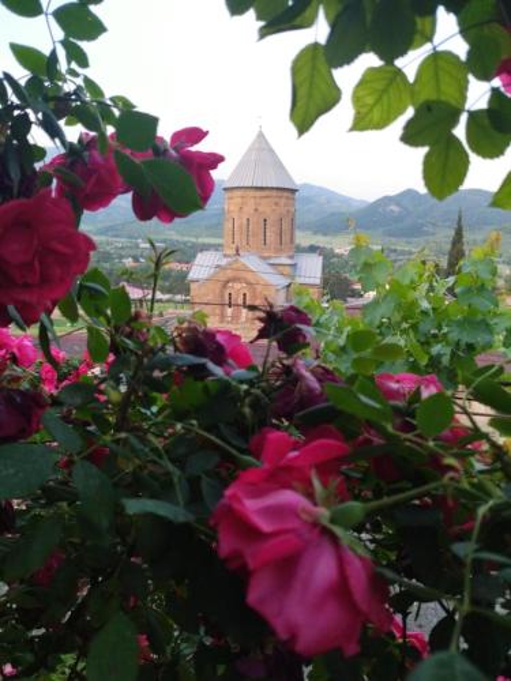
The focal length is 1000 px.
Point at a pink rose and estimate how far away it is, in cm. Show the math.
Location: (297, 569)
Endpoints: (226, 489), (359, 638)
Span in the image = sqrt((359 - 226)^2 + (638 - 489)^2) = 200 px
True span ≈ 8.8 cm
Depth = focal length * true span / span in the image = 1000 * 8.8 / 200 = 44.0 cm
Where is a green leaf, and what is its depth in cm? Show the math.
Location: (312, 87)
Endpoints: (305, 131), (315, 42)
Span in the image = sqrt((315 - 305)^2 + (131 - 42)^2) = 90 px
True span ≈ 4.5 cm
Depth = focal length * true span / span in the image = 1000 * 4.5 / 90 = 50.0 cm
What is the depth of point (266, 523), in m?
0.446
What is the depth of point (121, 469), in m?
0.496
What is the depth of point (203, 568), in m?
0.477
